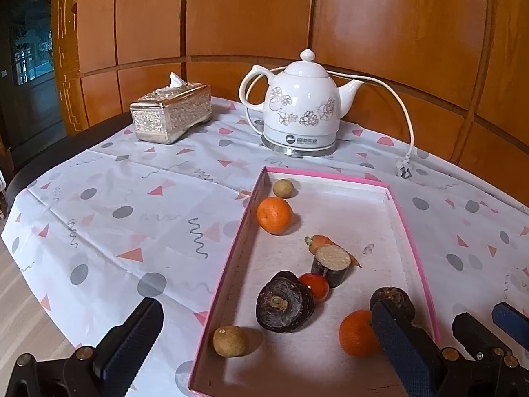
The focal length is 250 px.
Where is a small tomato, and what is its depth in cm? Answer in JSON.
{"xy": [316, 287], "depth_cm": 20.7}
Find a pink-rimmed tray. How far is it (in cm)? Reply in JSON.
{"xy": [377, 226], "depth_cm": 30.4}
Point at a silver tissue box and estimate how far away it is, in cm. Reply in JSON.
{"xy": [171, 112], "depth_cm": 44.7}
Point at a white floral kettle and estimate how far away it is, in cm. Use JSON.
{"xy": [302, 108], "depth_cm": 39.1}
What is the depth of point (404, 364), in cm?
7.3
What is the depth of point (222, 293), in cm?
20.3
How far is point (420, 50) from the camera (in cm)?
34.8
